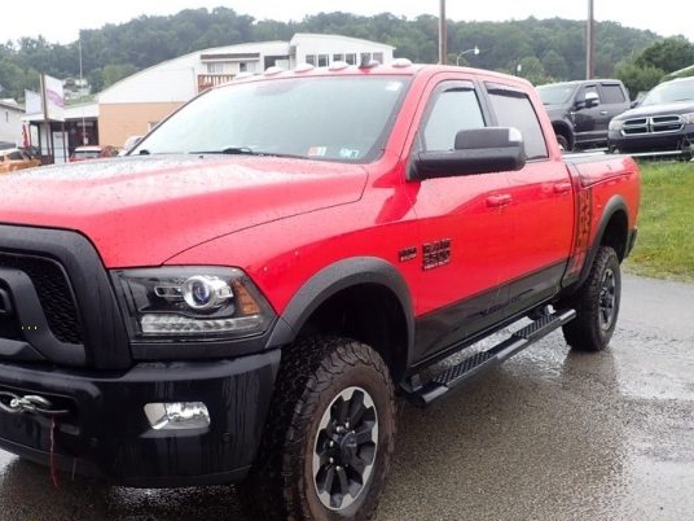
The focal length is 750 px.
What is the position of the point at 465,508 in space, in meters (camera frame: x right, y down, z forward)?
(0.53, 1.12, 3.45)

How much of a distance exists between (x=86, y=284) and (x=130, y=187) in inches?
19.6

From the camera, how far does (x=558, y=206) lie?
192 inches

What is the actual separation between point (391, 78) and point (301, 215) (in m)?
1.37

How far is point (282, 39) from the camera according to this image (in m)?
75.9

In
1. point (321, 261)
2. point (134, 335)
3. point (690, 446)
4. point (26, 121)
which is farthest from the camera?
point (26, 121)

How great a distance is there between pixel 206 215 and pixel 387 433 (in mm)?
1270

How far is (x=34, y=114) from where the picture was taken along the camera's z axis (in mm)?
50064

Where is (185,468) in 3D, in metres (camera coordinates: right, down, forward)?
(-0.54, 0.69, 2.47)

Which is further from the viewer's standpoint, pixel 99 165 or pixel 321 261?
pixel 99 165

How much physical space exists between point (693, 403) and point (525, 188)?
5.89 ft

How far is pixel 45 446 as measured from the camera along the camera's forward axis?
2500 mm

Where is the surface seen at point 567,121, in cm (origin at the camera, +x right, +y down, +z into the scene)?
(463, -294, 1632)

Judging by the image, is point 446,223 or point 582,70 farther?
point 582,70

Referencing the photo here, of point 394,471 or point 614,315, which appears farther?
point 614,315

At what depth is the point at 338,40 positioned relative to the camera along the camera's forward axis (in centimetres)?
4985

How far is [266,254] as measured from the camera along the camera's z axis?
262cm

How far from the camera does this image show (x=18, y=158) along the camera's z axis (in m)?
37.7

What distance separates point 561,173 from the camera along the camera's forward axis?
4.98 metres

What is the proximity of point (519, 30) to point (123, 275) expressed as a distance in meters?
67.0

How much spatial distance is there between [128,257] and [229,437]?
69 centimetres

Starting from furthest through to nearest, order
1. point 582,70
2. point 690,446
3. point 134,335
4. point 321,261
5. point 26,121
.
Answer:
1. point 582,70
2. point 26,121
3. point 690,446
4. point 321,261
5. point 134,335

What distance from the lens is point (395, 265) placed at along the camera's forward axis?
3246mm
